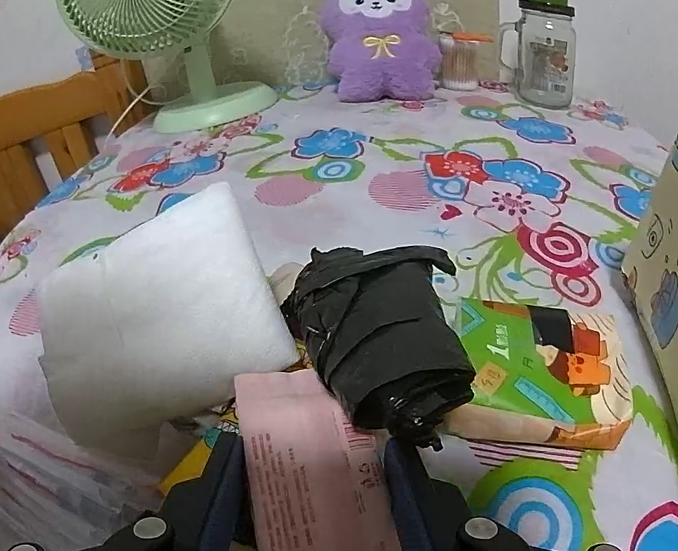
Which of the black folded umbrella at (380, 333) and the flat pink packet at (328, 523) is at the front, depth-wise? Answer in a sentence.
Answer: In the comparison between the black folded umbrella at (380, 333) and the flat pink packet at (328, 523), the closer to the camera is the flat pink packet.
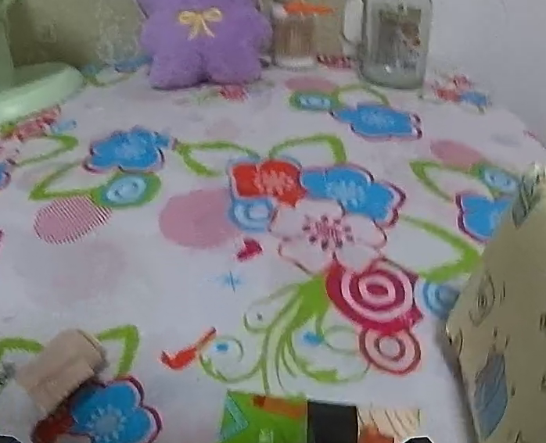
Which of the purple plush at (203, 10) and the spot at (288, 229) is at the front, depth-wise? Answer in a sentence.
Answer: In the comparison between the purple plush at (203, 10) and the spot at (288, 229), the closer to the camera is the spot at (288, 229).
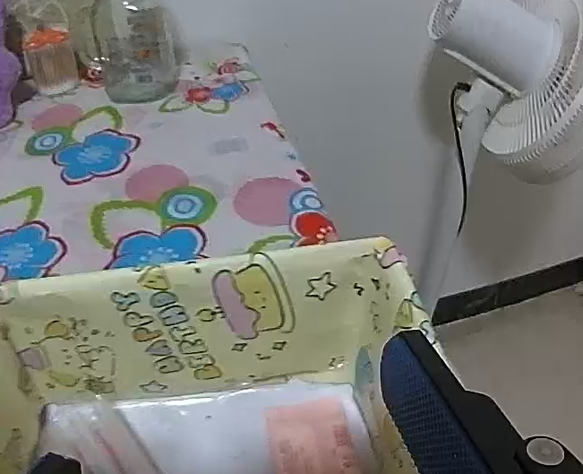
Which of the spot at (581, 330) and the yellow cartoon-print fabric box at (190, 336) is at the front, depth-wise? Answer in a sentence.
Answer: In the comparison between the spot at (581, 330) and the yellow cartoon-print fabric box at (190, 336), the closer to the camera is the yellow cartoon-print fabric box at (190, 336).
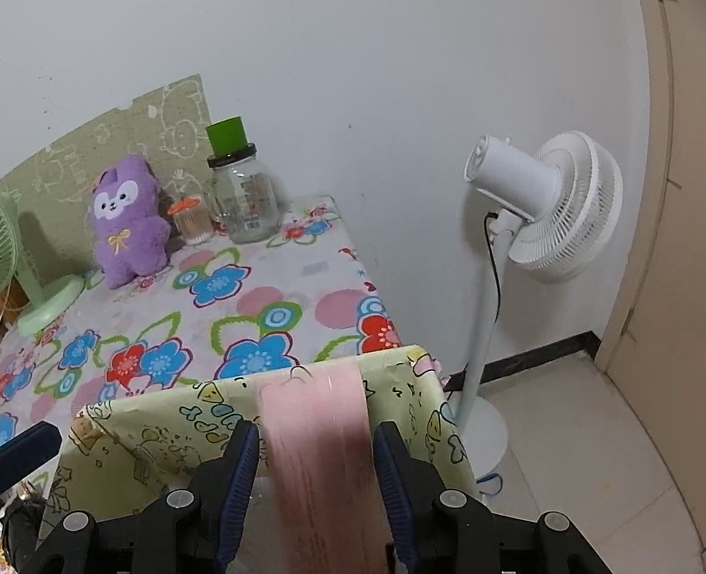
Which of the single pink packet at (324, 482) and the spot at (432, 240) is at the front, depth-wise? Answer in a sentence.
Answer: In the comparison between the single pink packet at (324, 482) and the spot at (432, 240), the closer to the camera is the single pink packet at (324, 482).
